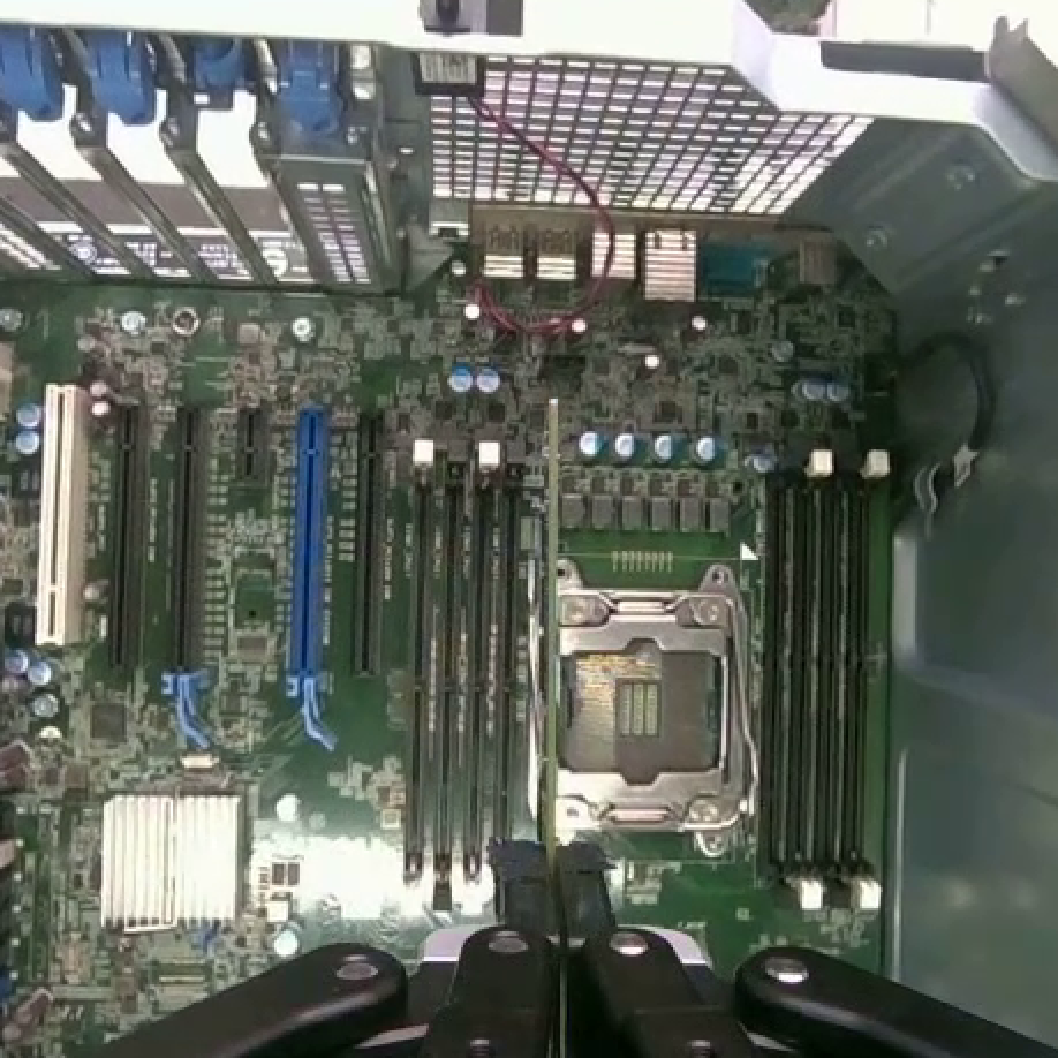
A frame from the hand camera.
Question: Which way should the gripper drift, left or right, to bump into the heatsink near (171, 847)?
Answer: left

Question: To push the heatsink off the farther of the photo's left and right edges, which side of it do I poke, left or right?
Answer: left

